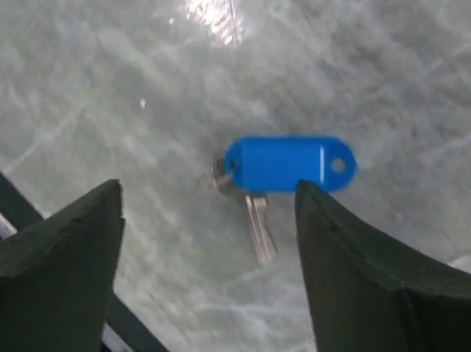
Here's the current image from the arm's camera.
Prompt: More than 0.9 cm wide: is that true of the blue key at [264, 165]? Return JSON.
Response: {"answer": true}

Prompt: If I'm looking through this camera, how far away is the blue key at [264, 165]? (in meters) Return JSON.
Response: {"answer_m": 0.176}

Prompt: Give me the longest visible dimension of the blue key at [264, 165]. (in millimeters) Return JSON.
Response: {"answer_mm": 49}

